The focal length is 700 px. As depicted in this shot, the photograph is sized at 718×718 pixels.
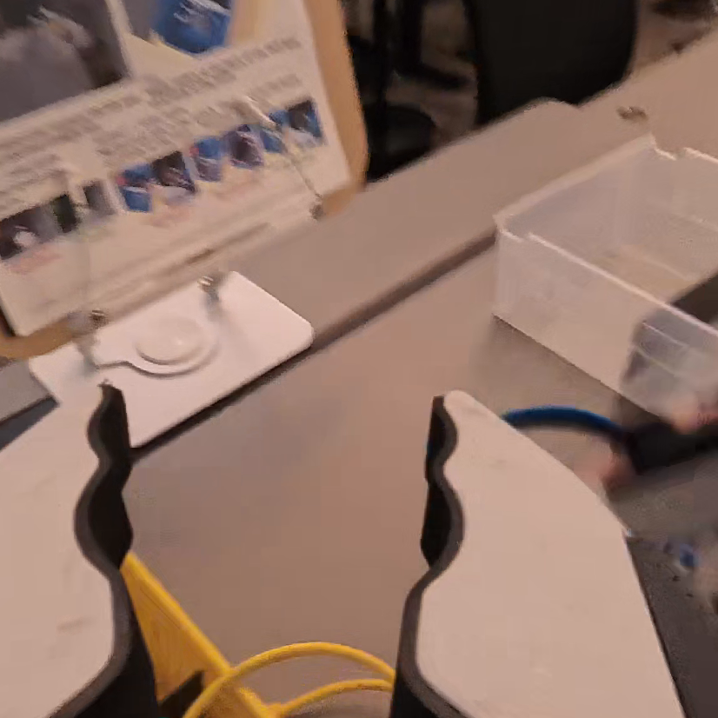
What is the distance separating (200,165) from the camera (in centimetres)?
48.9

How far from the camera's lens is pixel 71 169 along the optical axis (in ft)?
1.419

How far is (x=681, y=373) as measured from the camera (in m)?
0.543

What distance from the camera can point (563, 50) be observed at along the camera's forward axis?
124.5cm

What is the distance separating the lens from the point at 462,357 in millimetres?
635

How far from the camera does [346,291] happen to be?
0.703 meters

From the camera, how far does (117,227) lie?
0.455 metres

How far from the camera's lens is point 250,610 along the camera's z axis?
0.440m
